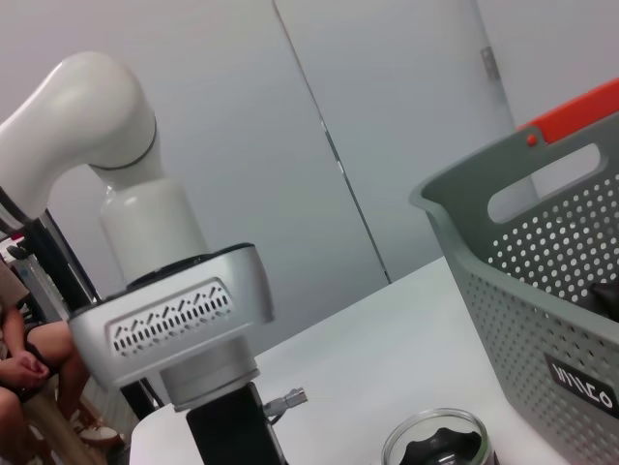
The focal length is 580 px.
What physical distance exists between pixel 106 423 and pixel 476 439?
2.250 meters

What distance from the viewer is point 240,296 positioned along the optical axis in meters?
0.335

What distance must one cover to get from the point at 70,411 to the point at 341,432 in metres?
1.840

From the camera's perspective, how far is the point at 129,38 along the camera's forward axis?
0.752 m

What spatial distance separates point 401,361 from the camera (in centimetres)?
59.9

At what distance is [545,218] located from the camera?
488mm

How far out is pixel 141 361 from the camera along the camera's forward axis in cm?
32.7

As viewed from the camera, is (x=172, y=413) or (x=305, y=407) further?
(x=172, y=413)

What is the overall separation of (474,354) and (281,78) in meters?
0.443

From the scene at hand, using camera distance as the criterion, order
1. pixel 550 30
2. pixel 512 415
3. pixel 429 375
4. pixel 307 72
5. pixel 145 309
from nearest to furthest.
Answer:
1. pixel 145 309
2. pixel 512 415
3. pixel 429 375
4. pixel 550 30
5. pixel 307 72

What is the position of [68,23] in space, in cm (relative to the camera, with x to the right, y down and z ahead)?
(-30.8, -26.4, 73.7)

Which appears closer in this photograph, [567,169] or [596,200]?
[596,200]

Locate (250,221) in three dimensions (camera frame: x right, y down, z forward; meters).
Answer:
(-0.093, -0.021, 0.837)

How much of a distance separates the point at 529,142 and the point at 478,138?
1.261 ft

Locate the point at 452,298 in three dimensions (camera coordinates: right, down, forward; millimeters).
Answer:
(156, 72, 671)

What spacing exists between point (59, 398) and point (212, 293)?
198.0cm

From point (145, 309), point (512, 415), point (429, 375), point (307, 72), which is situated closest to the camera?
point (145, 309)

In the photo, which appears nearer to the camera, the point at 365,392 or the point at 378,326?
the point at 365,392

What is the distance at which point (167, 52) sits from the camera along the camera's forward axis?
0.762 meters

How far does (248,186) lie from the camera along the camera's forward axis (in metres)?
0.823

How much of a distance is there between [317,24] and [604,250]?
0.468 metres

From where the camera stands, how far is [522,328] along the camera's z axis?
355mm

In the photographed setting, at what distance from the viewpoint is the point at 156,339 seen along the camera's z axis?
0.328m
